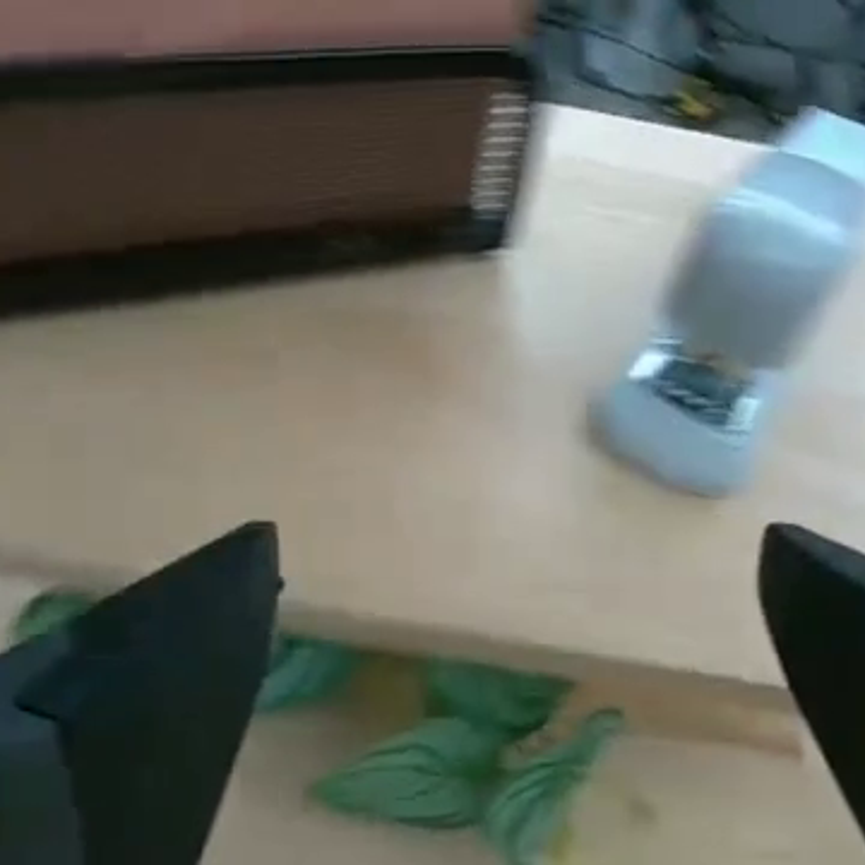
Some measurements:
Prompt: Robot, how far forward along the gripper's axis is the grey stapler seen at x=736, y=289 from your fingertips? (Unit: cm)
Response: Still 4.5 cm.

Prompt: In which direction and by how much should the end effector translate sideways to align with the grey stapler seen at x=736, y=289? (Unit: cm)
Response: From here, 3.8 cm right.

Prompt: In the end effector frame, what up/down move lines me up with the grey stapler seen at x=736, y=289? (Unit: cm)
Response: A correction of 3.0 cm up.

